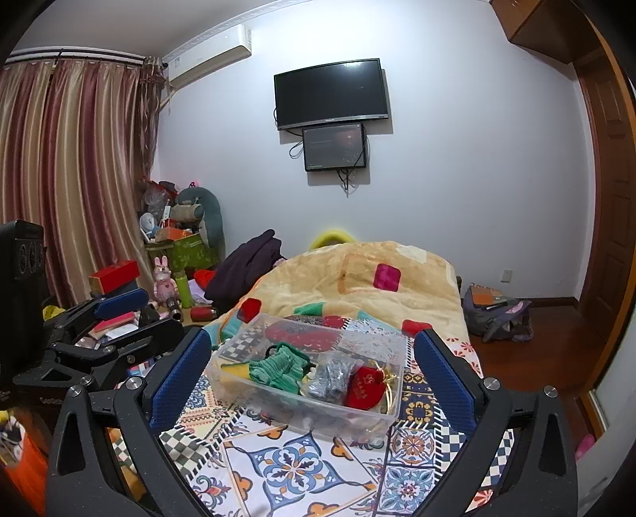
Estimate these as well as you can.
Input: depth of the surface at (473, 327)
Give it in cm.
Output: The depth is 120 cm.
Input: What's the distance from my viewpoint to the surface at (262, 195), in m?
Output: Its depth is about 1.75 m.
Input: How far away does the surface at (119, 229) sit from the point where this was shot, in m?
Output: It's roughly 1.50 m from the lens.
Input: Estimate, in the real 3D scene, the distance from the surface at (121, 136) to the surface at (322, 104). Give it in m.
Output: 1.68 m or so.
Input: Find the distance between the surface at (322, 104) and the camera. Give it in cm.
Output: Its depth is about 133 cm.
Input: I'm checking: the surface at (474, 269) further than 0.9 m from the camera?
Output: yes
